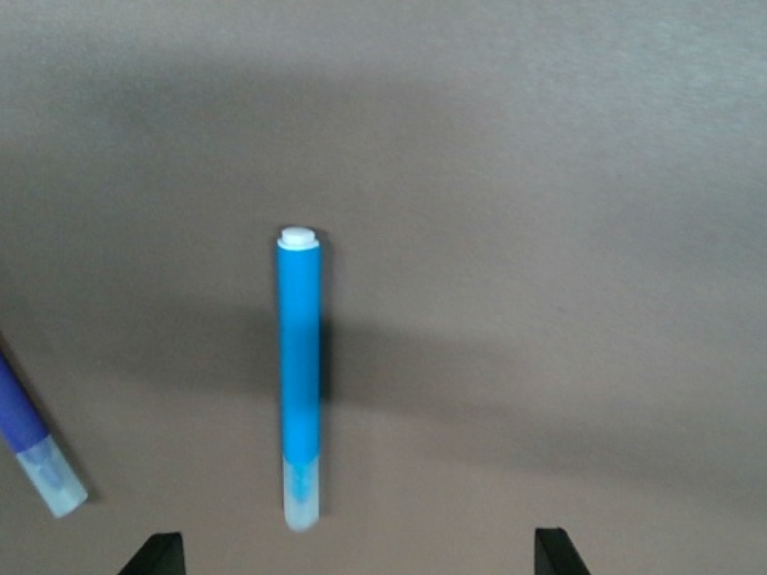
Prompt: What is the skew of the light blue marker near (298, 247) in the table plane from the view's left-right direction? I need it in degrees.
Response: Approx. 87 deg.

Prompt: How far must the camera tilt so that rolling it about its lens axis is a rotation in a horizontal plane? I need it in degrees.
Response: Approx. 19 deg.

